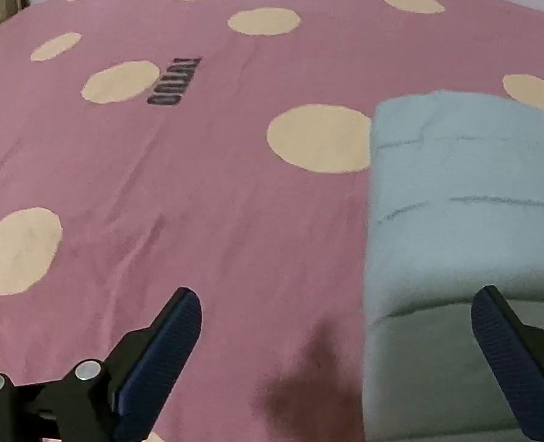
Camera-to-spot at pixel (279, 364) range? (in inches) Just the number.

8.1

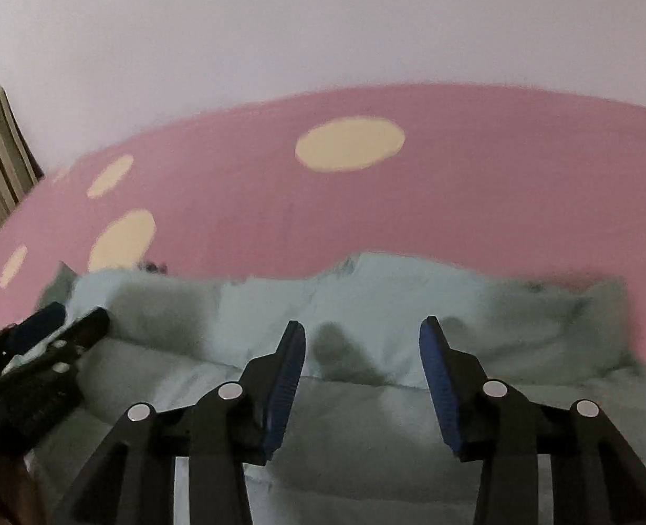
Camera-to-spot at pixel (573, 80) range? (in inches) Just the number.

11.6

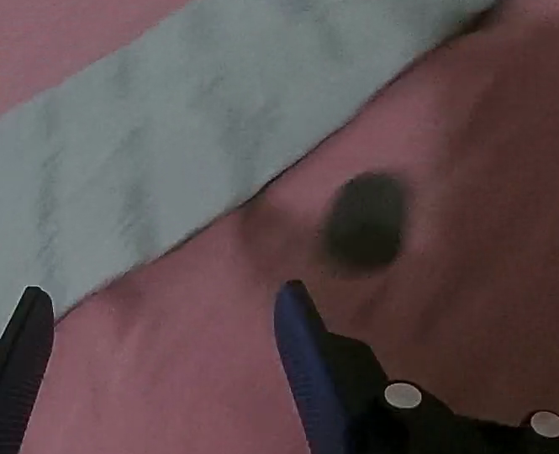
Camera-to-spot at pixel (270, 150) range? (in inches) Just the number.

8.5

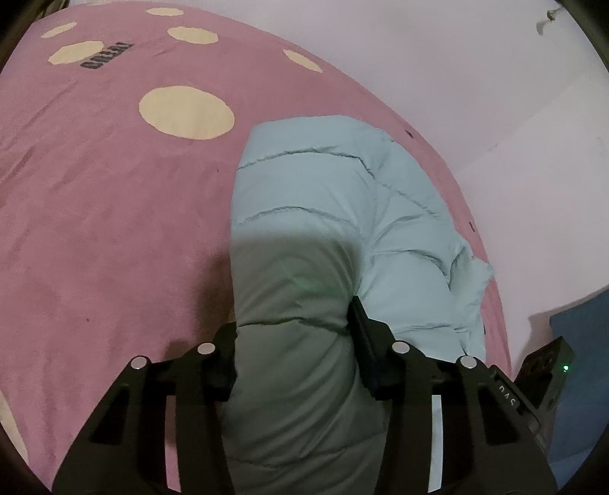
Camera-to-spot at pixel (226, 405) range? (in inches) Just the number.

2.6

